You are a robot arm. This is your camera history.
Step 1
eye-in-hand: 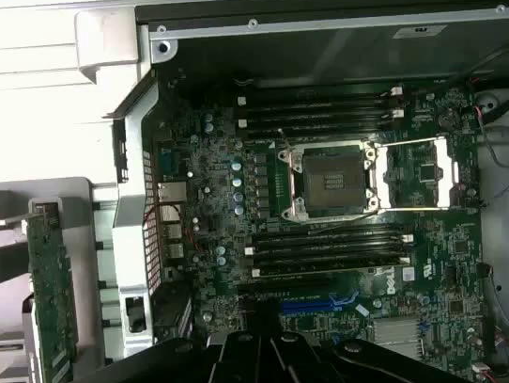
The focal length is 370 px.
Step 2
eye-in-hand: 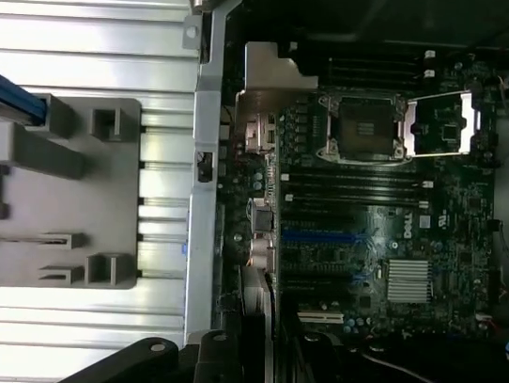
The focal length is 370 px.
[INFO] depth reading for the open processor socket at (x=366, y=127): 40 cm
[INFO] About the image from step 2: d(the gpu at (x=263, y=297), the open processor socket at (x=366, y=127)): 30 cm
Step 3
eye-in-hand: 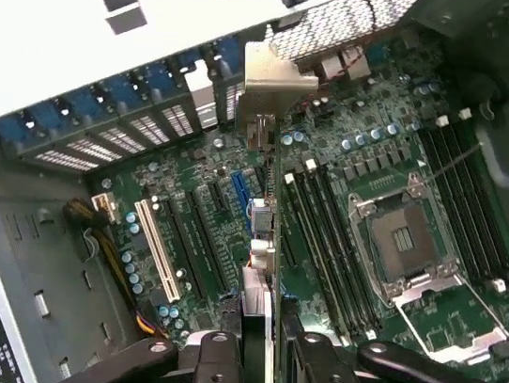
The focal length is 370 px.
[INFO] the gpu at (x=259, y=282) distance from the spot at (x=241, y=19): 12 cm
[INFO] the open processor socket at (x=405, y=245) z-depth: 32 cm
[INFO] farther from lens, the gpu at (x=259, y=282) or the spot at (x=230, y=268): the spot at (x=230, y=268)
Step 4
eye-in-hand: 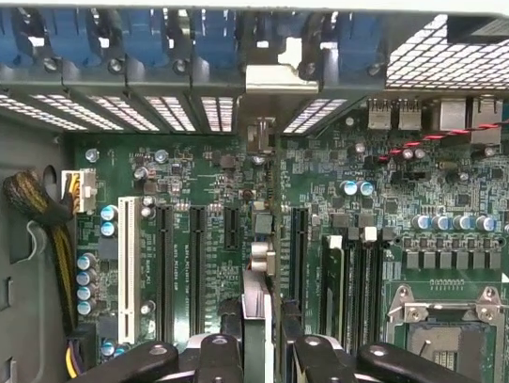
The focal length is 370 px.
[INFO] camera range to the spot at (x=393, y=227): 21 cm
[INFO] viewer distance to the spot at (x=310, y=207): 23 cm
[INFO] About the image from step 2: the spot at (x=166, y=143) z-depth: 40 cm
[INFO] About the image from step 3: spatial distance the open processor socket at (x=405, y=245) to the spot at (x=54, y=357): 27 cm
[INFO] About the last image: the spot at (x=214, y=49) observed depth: 11 cm
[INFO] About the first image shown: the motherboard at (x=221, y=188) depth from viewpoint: 35 cm
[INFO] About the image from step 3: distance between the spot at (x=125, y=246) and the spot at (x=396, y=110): 26 cm
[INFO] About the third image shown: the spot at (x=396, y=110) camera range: 32 cm
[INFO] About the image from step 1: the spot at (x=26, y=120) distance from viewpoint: 36 cm
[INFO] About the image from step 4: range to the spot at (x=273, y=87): 12 cm
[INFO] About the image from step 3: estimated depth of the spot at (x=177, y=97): 21 cm
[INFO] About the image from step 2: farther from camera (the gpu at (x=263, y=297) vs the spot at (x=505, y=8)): the spot at (x=505, y=8)
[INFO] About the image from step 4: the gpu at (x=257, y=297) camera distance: 14 cm
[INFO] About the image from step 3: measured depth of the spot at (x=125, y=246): 30 cm
